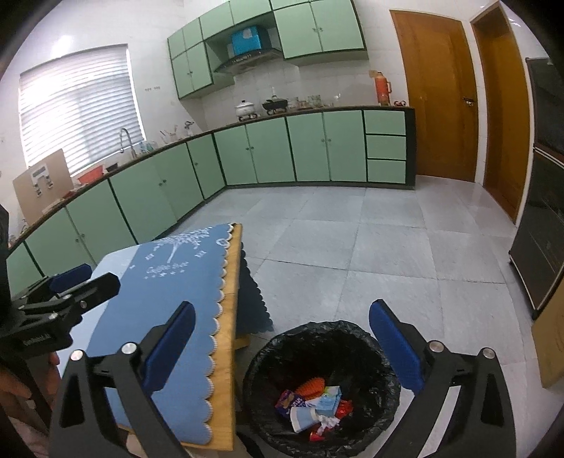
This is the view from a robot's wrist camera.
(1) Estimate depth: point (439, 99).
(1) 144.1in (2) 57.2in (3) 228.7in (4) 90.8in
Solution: (2)
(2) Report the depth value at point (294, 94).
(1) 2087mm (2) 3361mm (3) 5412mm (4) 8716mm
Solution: (1)
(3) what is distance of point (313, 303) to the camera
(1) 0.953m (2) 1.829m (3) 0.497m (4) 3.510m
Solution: (1)
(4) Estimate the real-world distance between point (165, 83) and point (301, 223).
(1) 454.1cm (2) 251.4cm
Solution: (2)
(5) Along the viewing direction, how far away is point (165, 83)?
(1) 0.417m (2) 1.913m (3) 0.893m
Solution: (2)
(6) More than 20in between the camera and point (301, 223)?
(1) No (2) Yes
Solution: (2)
